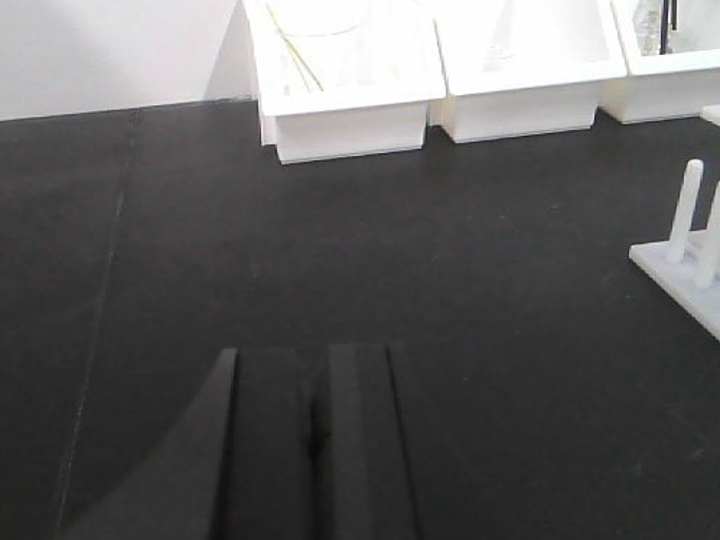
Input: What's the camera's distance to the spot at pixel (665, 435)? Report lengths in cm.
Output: 34.3 cm
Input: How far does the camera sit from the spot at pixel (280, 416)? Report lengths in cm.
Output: 9.6 cm
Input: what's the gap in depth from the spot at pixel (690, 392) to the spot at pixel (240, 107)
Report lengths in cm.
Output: 39.3 cm
